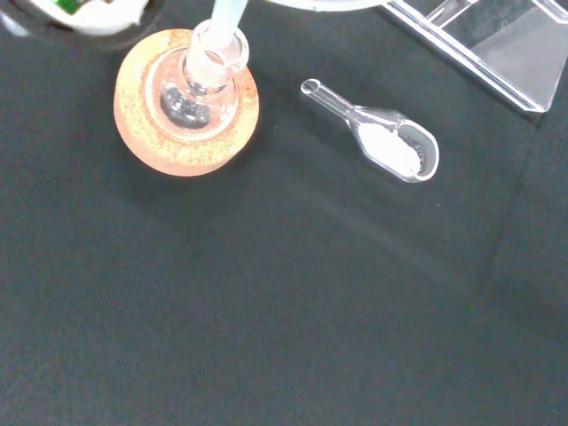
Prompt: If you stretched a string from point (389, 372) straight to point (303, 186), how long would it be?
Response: Approx. 13.2 centimetres.

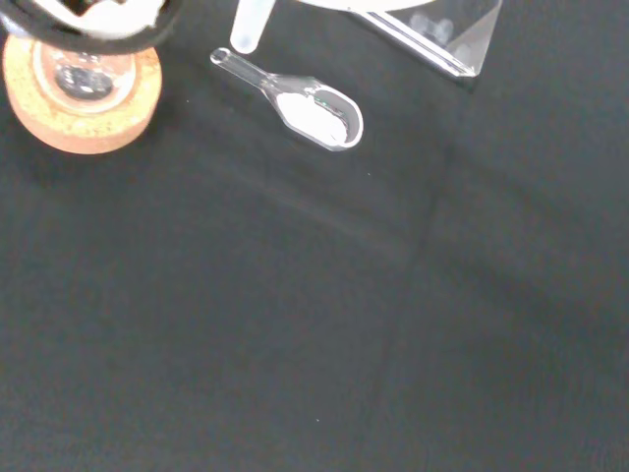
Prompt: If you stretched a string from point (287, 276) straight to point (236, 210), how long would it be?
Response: Approx. 5.2 centimetres.

